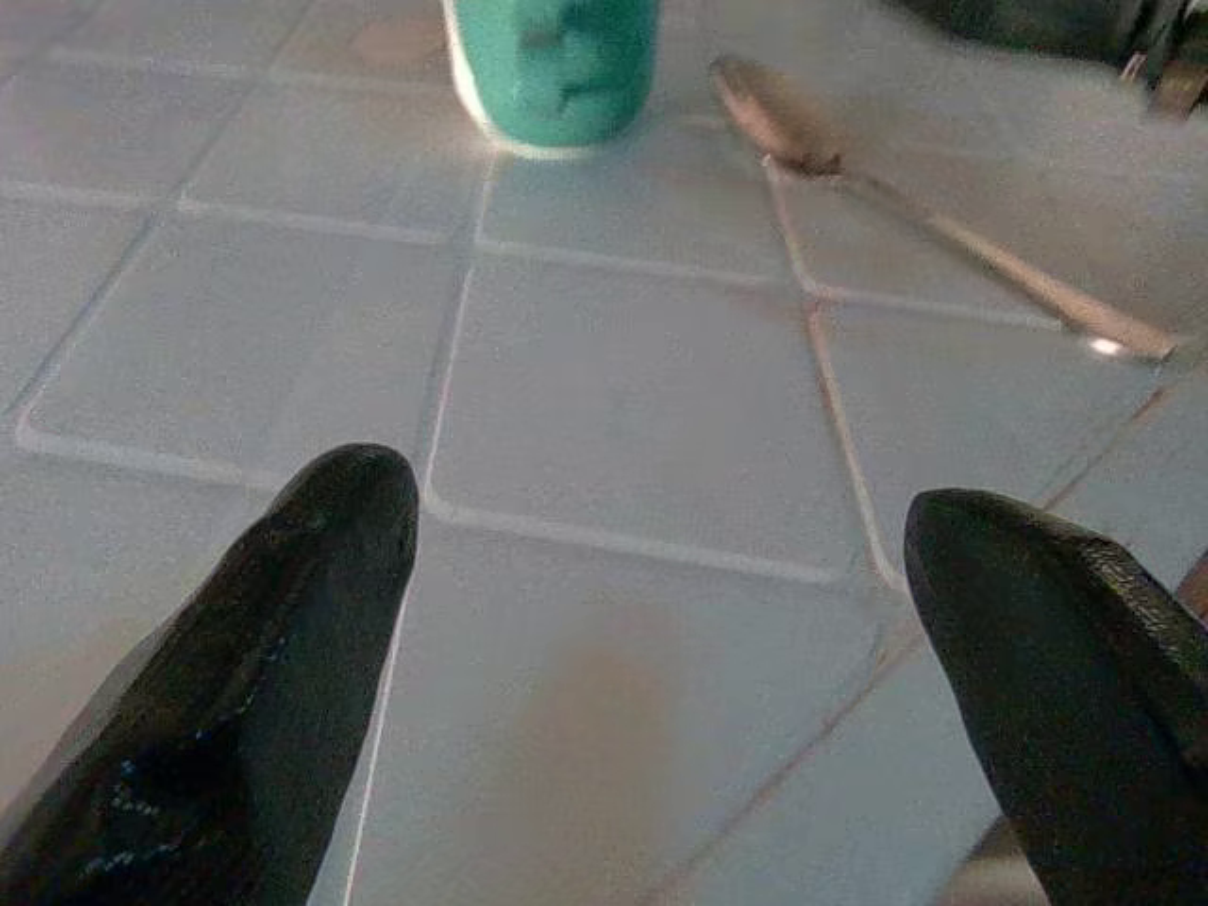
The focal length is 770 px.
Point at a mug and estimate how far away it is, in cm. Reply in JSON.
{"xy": [552, 74], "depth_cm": 25.6}
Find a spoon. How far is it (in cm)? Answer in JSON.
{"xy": [908, 208], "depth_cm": 27.8}
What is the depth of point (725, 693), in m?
0.154
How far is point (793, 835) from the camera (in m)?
0.137
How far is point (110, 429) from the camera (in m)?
0.198
